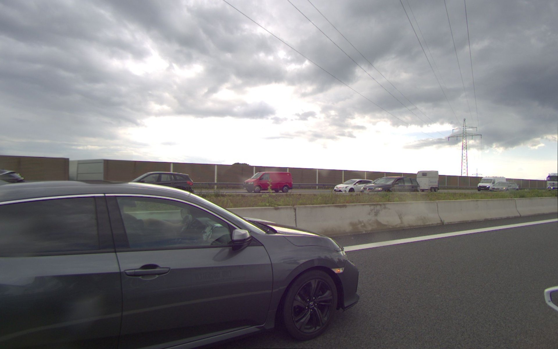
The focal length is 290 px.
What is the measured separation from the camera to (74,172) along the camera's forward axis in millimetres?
27194

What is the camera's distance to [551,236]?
25.7ft

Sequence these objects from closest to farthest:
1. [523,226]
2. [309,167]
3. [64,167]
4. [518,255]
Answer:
[518,255]
[523,226]
[64,167]
[309,167]

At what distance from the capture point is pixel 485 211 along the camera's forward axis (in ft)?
38.7

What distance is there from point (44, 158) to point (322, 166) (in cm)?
3206

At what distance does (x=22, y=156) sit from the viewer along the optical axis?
25318 millimetres

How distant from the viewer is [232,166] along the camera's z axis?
35.2 meters

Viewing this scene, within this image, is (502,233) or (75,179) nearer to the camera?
(502,233)

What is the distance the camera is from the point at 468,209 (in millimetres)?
11297

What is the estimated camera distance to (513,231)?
841cm

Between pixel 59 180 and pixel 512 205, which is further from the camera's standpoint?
pixel 59 180

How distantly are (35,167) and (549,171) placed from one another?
9203 centimetres

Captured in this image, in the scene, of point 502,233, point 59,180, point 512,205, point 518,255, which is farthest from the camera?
point 59,180

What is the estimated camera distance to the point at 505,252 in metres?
6.06

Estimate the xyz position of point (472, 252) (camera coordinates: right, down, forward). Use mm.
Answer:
(3939, 1508, 5902)

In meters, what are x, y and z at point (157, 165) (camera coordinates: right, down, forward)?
(-13.37, -1.12, 30.82)

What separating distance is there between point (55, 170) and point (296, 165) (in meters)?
26.6

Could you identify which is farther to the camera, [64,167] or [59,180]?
[64,167]

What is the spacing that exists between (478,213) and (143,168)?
29.3 meters

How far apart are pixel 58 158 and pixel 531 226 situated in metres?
33.8

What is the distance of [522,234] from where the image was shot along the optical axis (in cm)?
798

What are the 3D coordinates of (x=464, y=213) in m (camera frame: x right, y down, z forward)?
(7.07, 1.34, 11.03)

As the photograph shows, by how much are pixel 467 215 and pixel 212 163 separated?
2768cm
